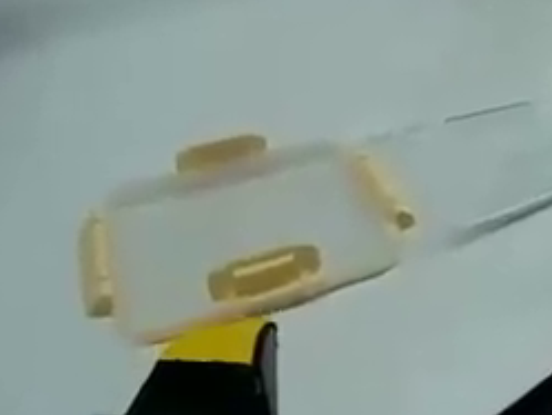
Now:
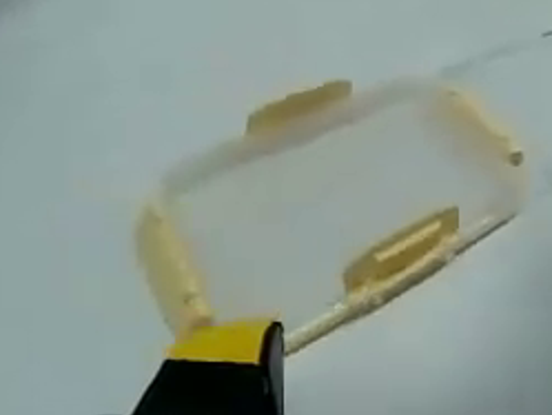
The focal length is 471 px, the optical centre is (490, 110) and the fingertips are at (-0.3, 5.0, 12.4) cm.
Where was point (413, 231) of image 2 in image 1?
[268, 258]
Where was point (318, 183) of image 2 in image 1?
[226, 217]
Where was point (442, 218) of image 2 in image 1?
[295, 252]
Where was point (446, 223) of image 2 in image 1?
[301, 258]
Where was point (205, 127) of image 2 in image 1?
[156, 159]
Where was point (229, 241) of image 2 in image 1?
[144, 249]
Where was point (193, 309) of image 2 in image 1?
[100, 290]
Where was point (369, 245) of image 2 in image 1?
[229, 261]
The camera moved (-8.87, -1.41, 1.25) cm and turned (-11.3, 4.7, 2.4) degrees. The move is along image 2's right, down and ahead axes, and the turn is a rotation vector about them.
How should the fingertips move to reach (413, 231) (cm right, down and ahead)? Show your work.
In image 1: (268, 258)
Lens distortion: too large to triangulate
Estimated depth ≈ 18.7 cm
Right of the camera ≈ -3.2 cm
Down from the camera ≈ 5.0 cm
Offset = (right, down, depth) − fingertips = (-3.2, 5.0, 18.7) − (-0.3, 5.0, 12.4) = (-2.9, 0.0, 6.3) cm
Between the fingers? no
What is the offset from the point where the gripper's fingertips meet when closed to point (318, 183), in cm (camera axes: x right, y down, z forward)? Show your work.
In image 1: (226, 217)
Lens distortion: too large to triangulate
Estimated depth ≈ 22.9 cm
Right of the camera ≈ -8.9 cm
Down from the camera ≈ 3.7 cm
Offset = (right, down, depth) − fingertips = (-8.9, 3.7, 22.9) − (-0.3, 5.0, 12.4) = (-8.6, -1.3, 10.5) cm
Between the fingers? no
